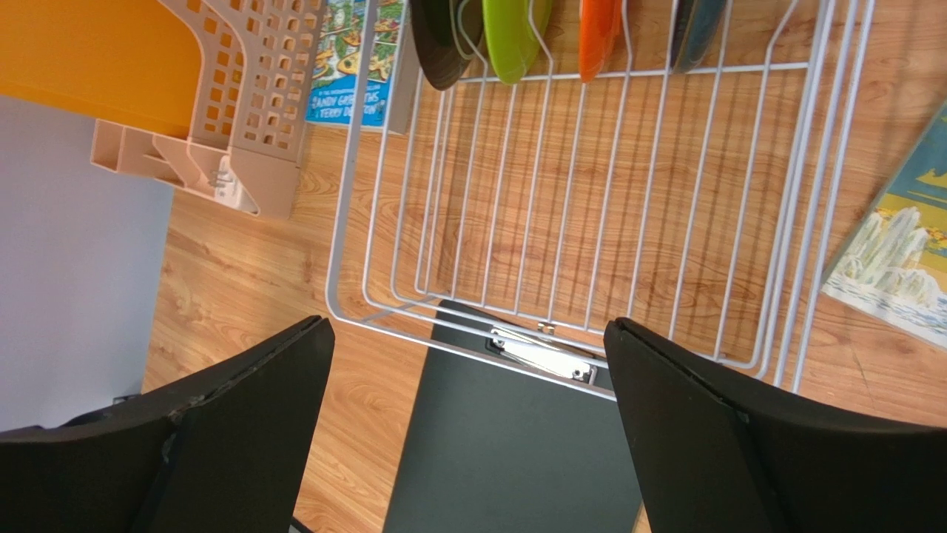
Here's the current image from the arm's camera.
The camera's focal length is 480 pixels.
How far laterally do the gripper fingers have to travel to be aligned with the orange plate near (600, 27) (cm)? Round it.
8 cm to the right.
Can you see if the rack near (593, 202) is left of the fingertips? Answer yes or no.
No.
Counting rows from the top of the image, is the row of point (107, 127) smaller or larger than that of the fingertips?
Smaller.
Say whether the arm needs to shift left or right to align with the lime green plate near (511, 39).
Right.
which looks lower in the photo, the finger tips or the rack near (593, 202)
The finger tips.
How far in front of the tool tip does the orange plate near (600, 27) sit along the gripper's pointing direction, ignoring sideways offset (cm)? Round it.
About 21 cm.
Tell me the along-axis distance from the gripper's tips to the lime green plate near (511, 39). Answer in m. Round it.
About 0.24 m.
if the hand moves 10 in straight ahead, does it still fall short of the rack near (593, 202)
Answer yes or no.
No.
